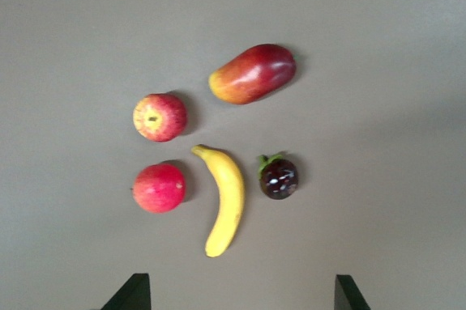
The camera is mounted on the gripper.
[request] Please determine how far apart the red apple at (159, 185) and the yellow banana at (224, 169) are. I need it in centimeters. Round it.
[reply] 10 cm
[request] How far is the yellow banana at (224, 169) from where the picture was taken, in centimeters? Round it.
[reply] 47 cm
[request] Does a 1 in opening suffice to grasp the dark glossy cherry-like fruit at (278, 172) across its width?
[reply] no
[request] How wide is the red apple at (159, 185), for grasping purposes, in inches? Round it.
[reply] 3 in
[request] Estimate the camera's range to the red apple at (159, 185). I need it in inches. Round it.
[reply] 18 in
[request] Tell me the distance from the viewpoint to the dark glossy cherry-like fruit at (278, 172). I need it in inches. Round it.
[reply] 18 in
